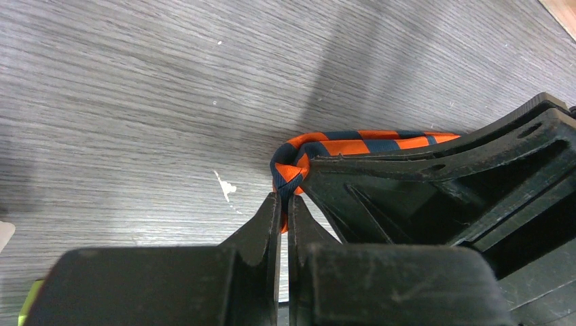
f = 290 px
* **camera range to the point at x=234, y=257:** 4 centimeters
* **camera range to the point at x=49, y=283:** 3 centimeters
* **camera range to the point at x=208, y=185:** 18 centimeters
